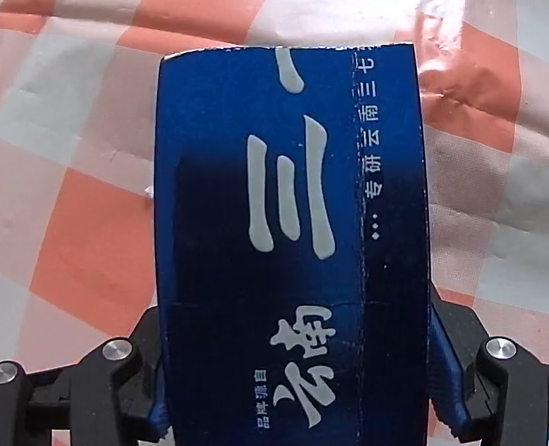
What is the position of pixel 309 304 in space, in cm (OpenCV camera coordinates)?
(0.6, 1.5, 7.6)

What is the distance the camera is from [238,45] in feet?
0.49

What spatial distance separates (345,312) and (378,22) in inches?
4.97

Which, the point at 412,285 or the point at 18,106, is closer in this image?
the point at 412,285

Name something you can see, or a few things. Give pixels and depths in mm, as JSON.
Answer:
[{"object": "dark blue carton", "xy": [291, 261], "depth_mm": 75}]

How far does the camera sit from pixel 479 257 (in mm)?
136

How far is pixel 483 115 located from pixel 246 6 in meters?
0.11

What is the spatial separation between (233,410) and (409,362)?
0.120ft

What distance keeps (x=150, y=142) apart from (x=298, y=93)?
3.70 inches

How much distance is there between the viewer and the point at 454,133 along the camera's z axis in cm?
13.6

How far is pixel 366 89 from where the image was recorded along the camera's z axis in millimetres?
76

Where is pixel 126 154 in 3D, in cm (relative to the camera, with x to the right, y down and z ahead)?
(-5.9, -2.6, 15.3)

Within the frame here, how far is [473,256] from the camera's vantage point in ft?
0.45

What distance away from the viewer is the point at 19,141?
0.16 meters

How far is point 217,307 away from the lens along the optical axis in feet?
0.24

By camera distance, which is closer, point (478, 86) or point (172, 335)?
point (172, 335)

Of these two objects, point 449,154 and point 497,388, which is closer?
point 497,388

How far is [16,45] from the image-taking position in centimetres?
16.9
